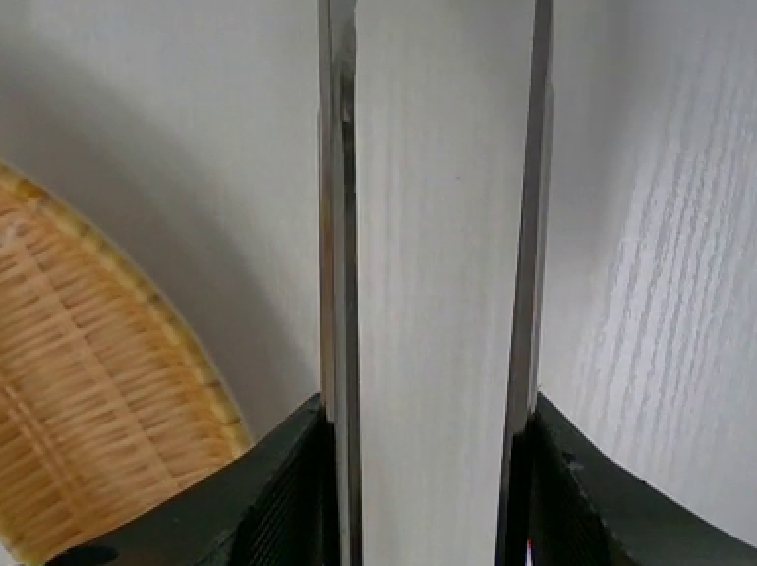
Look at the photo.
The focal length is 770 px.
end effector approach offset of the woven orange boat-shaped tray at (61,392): 63 millimetres
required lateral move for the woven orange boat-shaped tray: Left
